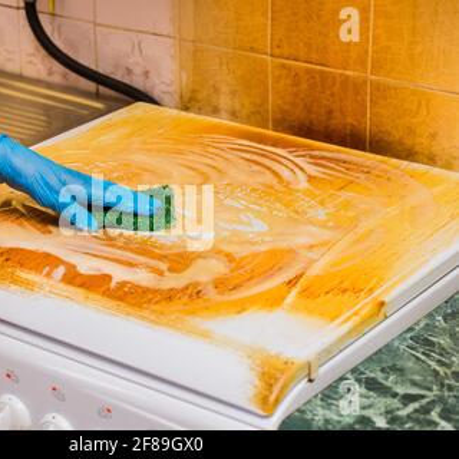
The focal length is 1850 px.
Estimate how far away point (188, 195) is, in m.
2.075
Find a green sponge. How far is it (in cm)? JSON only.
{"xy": [141, 220], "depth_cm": 200.9}
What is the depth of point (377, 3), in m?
2.140
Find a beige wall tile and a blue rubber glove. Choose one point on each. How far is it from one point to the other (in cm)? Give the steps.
Beige wall tile: at (319, 103), depth ≈ 225.1 cm
Blue rubber glove: at (60, 185), depth ≈ 202.1 cm
Offset across the image ≈ 32.3 cm
Depth offset = 225.1 - 202.1 = 23.0 cm
Straight-line distance = √(offset across the image² + depth offset²) = √(32.3² + 23.0²) = 39.7 cm
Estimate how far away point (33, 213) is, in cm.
205.5
